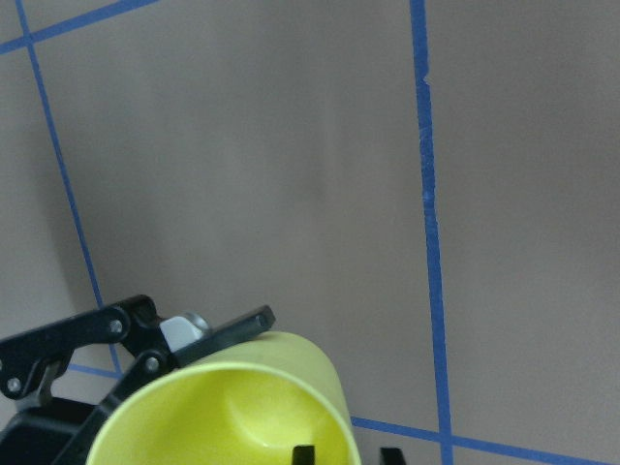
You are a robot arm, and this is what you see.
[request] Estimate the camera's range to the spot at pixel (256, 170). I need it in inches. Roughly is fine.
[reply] about 15 in
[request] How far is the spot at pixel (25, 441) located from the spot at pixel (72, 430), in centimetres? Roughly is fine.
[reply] about 2 cm
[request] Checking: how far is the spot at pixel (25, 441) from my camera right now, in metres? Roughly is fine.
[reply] about 0.17 m
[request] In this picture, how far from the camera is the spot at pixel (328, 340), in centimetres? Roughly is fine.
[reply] about 41 cm
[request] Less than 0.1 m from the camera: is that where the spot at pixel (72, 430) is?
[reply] no
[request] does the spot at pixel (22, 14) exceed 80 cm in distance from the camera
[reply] no
